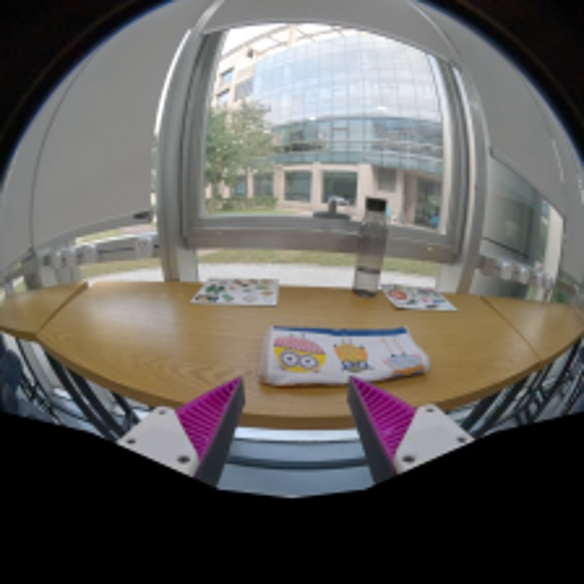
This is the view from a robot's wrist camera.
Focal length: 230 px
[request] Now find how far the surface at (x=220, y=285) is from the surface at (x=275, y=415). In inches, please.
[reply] roughly 16.8 in
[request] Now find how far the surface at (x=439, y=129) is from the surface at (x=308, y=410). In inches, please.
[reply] roughly 35.3 in
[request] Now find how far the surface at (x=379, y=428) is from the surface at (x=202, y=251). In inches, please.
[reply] roughly 30.6 in
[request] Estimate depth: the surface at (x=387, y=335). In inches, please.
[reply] roughly 15.6 in
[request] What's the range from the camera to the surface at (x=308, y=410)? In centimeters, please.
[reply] roughly 26.7 cm
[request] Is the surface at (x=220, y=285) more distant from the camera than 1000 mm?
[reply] no
